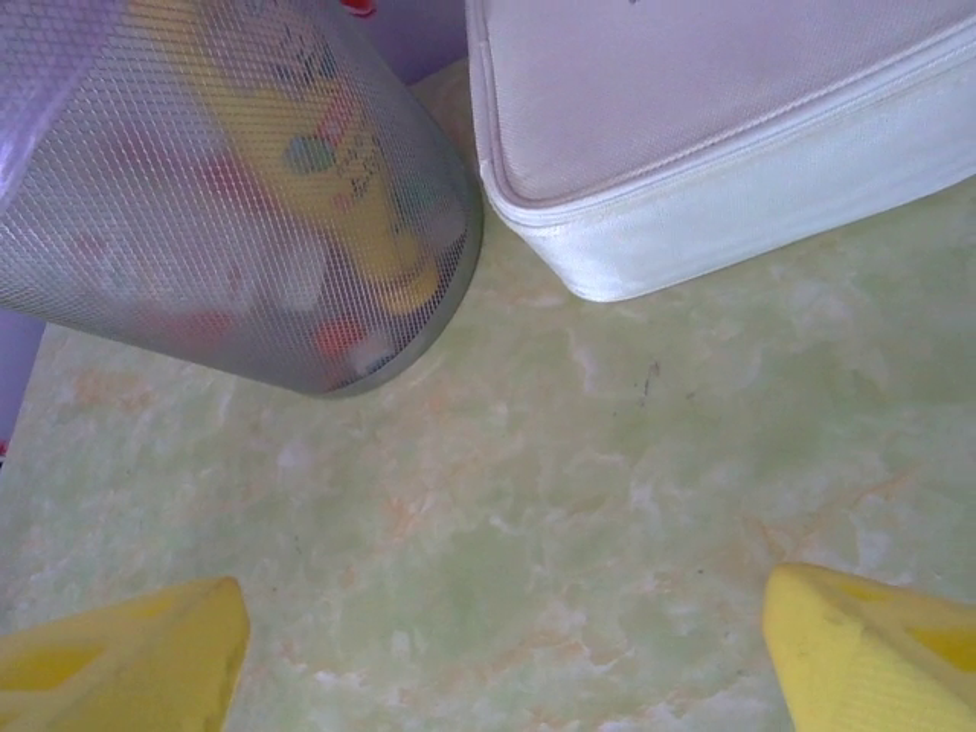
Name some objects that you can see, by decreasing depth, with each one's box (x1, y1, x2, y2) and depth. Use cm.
- silver mesh trash bin: [0, 0, 482, 395], 24.4 cm
- white zippered case: [467, 0, 976, 302], 24.1 cm
- yellow plastic packaging: [133, 0, 439, 314], 23.0 cm

